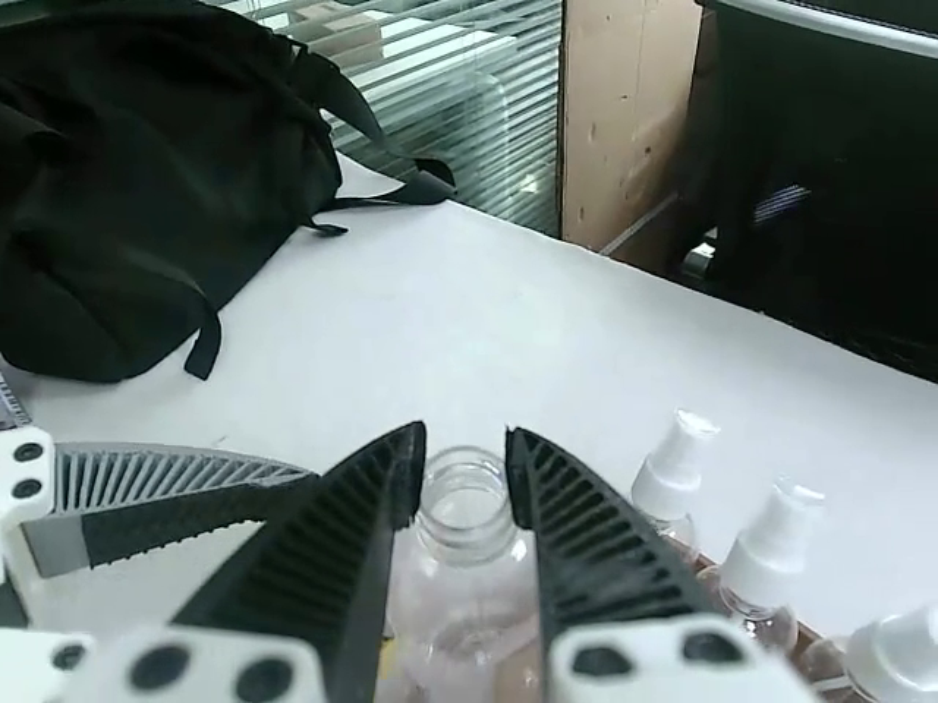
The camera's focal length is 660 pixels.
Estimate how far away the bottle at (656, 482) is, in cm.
25.4
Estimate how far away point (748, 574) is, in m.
0.22
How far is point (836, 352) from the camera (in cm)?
50.5
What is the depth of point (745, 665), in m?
0.07
